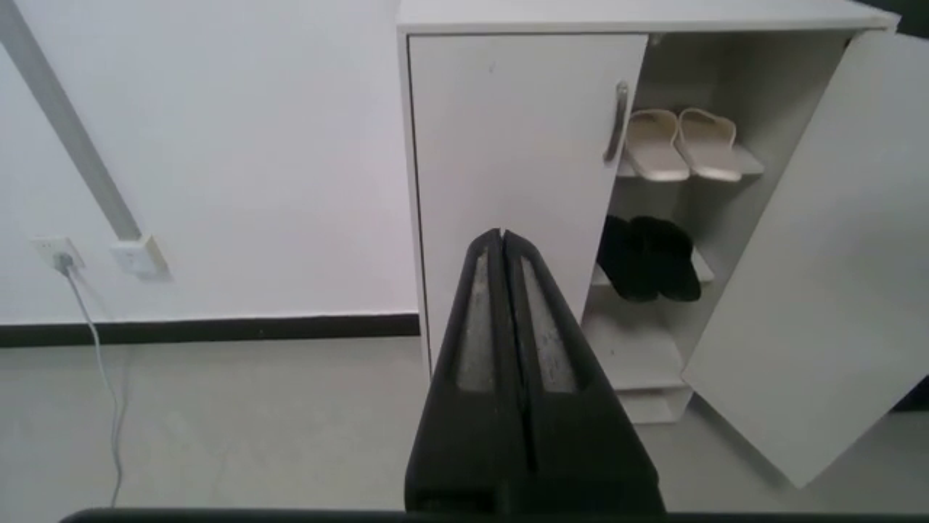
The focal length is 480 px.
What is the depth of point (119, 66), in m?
0.711
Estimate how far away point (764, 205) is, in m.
0.660
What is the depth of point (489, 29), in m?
0.446
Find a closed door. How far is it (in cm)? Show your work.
Location: (517, 173)
Opposite edges: (420, 201), (609, 199)
Span in the image = sqrt((609 - 420)**2 + (201 - 199)**2) = 189 px
Actual span ~ 23.1 cm
Distance from the camera = focal length * actual span / span in the image = 480 * 23.1 / 189 = 58.7 cm
